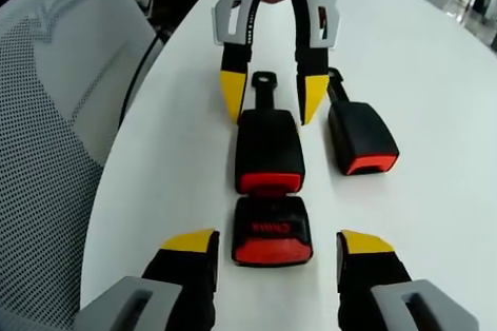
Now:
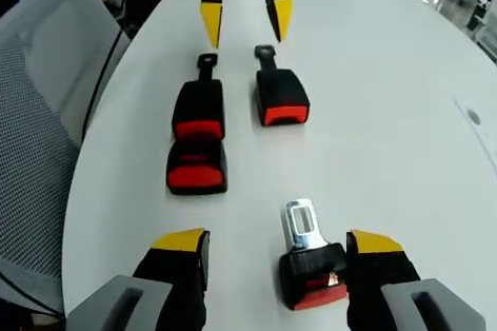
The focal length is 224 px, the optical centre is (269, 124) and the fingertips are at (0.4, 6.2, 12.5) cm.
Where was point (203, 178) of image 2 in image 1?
[285, 254]
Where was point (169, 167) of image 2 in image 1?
[236, 237]
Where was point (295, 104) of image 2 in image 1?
[385, 153]
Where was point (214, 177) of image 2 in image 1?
[299, 253]
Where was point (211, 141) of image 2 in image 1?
[285, 196]
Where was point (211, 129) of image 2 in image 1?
[288, 183]
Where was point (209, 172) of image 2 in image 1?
[292, 247]
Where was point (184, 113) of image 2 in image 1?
[249, 155]
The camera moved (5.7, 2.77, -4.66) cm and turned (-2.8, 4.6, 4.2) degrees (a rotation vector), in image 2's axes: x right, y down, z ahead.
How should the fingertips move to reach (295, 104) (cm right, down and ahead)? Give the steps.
In image 1: (385, 153)
Lens distortion: too large to triangulate
Estimated depth ≈ 22.2 cm
Right of the camera = (x - centre x) * depth / focal length = (295 - 269) * 22.2 / 224 = 2.6 cm
Down from the camera = (y - centre y) * depth / focal length = (104 - 124) * 22.2 / 224 = -2.0 cm
Offset = (right, down, depth) - fingertips = (2.6, -2.0, 22.2) - (0.4, 6.2, 12.5) = (2.2, -8.2, 9.7) cm
If I closed now, would that point be between the fingertips? no
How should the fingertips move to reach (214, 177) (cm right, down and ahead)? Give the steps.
In image 1: (299, 253)
Lens distortion: too large to triangulate
Estimated depth ≈ 16.9 cm
Right of the camera ≈ -4.4 cm
Down from the camera ≈ 4.2 cm
Offset = (right, down, depth) - fingertips = (-4.4, 4.2, 16.9) - (0.4, 6.2, 12.5) = (-4.8, -2.0, 4.4) cm
If I closed now, would that point be between the fingertips? no
